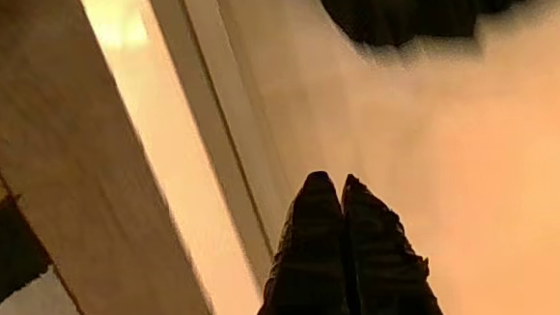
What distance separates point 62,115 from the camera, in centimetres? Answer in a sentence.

Looking through the camera, point 62,115 is about 59.5 centimetres away.

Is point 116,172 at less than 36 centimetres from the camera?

No

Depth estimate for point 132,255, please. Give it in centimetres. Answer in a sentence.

The estimated depth of point 132,255 from the camera is 65.3 centimetres.

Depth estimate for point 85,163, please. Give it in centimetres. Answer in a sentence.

The estimated depth of point 85,163 from the camera is 61.3 centimetres.

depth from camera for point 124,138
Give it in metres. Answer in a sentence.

Point 124,138 has a depth from the camera of 0.608 metres.

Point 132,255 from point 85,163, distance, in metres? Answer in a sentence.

As the crow flies, point 132,255 to point 85,163 is 0.110 metres.

